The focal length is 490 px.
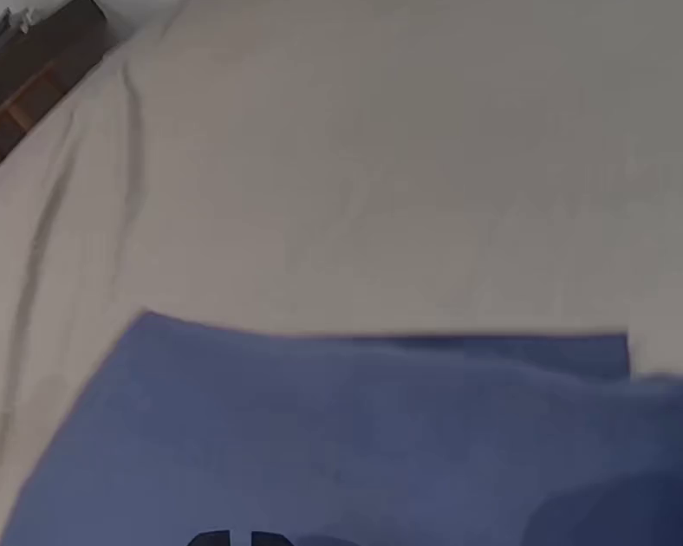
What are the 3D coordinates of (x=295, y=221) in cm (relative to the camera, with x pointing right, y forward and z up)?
(-2.5, 27.9, 2.9)

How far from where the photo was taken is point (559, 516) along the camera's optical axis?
0.411ft

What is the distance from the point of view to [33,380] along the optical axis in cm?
28.4

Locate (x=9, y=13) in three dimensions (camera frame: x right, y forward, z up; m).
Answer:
(-1.166, 1.391, 1.027)

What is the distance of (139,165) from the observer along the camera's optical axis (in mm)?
456

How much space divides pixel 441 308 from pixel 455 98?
170mm

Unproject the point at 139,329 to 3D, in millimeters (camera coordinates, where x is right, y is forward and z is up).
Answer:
(-117, 269, -32)

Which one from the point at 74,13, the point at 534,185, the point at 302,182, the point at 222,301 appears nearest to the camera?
the point at 534,185

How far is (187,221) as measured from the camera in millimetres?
332

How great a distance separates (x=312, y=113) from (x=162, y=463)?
0.277 metres

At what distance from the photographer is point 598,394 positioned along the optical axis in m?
0.146

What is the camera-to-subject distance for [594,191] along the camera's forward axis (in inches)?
8.19

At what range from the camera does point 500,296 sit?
0.191m

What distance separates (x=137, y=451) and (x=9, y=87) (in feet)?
4.934

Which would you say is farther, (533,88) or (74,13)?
(74,13)

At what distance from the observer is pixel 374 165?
287mm

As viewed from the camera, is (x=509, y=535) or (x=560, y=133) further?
(x=560, y=133)

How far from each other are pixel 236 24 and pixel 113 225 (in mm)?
503

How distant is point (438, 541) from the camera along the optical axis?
0.133 metres

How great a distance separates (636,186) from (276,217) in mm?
194

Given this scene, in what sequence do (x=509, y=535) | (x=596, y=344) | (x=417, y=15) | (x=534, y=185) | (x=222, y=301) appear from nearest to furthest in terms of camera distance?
(x=509, y=535), (x=596, y=344), (x=534, y=185), (x=222, y=301), (x=417, y=15)

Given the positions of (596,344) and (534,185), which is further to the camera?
(534,185)

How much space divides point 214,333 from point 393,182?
0.126 metres
